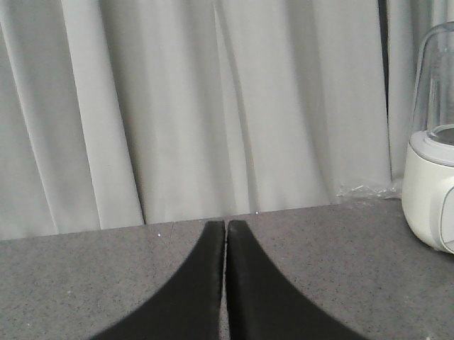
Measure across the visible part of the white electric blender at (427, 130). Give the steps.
True size ≈ 34.4 cm
Edges: (427, 34), (427, 244)
Size in pixels = 244 − 34 = 210 px
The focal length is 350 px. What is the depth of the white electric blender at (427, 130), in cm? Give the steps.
Depth = focal length × true size ÷ size in pixels = 350 × 34.4 ÷ 210 = 57.3 cm
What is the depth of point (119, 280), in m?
0.613
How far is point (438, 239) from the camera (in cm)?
56.0
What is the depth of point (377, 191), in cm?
79.1
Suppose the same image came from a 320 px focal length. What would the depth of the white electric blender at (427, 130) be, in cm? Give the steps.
Depth = focal length × true size ÷ size in pixels = 320 × 34.4 ÷ 210 = 52.4 cm
